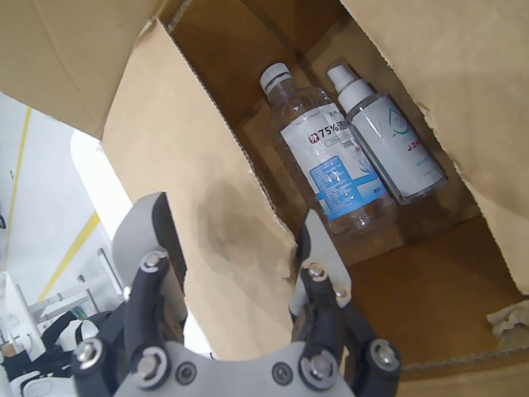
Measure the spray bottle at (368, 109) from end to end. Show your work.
Real size ≈ 13.8 cm
Edges: (337, 63), (426, 194)
Size in the image = √((426 − 337)² + (194 − 63)²) = 158 px
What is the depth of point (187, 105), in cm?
12.8
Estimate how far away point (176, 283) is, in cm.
9.2
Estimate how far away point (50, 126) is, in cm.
190.1
